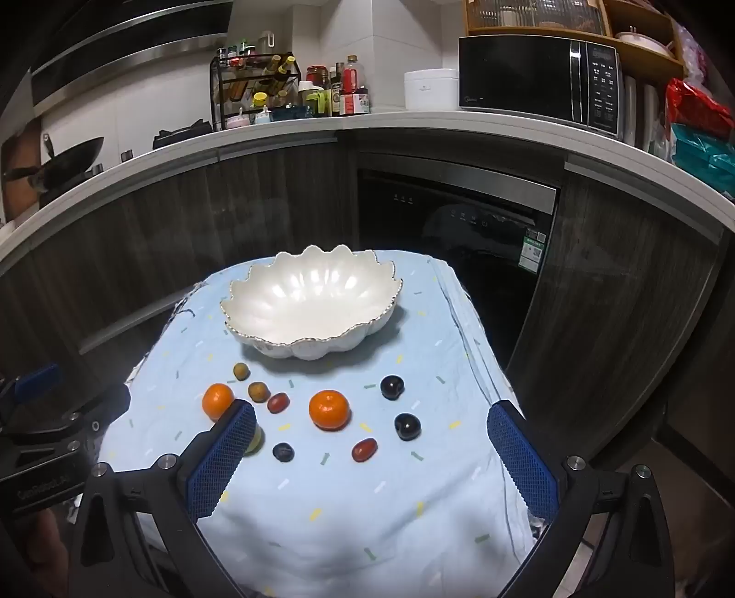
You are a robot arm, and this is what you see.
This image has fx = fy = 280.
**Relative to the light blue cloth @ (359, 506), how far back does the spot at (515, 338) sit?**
Roughly 14.2 inches.

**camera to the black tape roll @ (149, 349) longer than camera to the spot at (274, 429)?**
I don't see any black tape roll in this image.

